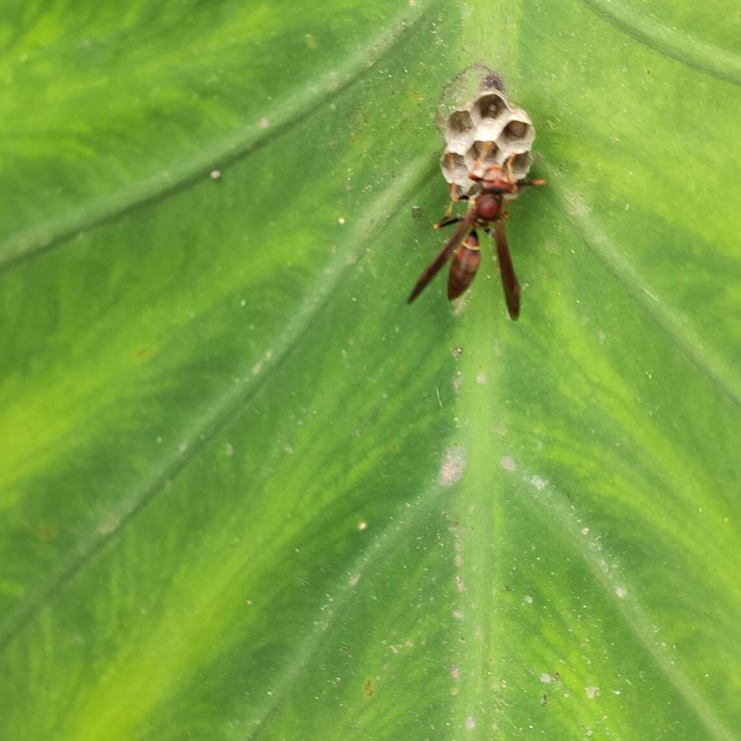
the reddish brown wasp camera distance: 4.5 in.
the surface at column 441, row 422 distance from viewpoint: 4.7 in.
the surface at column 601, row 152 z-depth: 4.7 in.
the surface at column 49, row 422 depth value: 4.5 in.
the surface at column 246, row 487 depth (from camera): 4.7 in.
